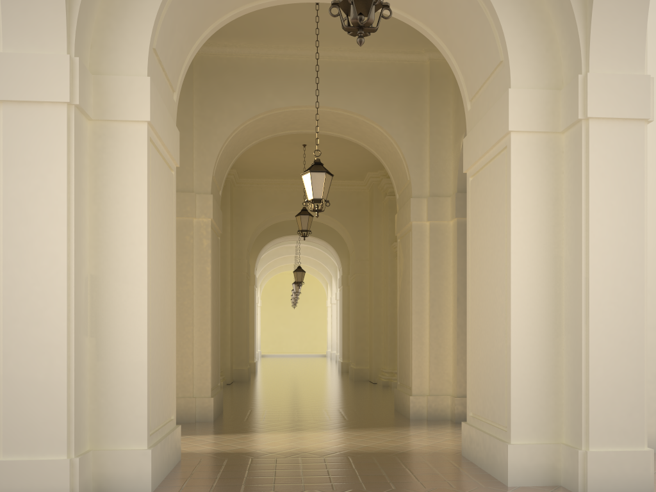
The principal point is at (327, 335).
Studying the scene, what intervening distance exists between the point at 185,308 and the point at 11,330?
486 centimetres

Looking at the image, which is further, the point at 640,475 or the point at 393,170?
the point at 393,170

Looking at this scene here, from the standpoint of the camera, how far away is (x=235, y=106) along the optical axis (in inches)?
391

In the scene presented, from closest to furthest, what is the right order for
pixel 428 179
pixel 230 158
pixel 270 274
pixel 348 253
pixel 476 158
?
pixel 476 158 → pixel 428 179 → pixel 230 158 → pixel 348 253 → pixel 270 274

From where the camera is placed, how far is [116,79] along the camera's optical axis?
17.6 ft

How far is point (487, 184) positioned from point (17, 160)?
4.75m

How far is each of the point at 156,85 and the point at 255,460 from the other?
4304 millimetres

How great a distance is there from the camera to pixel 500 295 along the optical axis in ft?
19.5

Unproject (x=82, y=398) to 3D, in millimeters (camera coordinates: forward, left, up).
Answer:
(5204, 2279, -581)

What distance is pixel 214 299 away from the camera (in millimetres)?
10355

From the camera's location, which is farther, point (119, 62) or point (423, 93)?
point (423, 93)

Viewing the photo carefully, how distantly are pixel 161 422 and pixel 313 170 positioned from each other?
4.36 metres

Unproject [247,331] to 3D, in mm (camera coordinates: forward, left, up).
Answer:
(18978, 2720, 135)

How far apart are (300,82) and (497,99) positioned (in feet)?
16.5

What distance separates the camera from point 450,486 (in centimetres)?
562

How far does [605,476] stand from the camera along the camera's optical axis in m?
5.29

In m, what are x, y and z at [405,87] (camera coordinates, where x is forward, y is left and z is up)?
(10.15, -1.40, 4.49)

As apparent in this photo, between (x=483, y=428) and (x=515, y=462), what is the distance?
0.85m

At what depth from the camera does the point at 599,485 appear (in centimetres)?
529

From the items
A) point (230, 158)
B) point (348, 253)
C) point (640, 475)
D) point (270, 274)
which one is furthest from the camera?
point (270, 274)

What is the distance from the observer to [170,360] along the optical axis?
646 centimetres

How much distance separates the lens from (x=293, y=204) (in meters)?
18.5

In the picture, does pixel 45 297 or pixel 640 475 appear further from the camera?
pixel 640 475
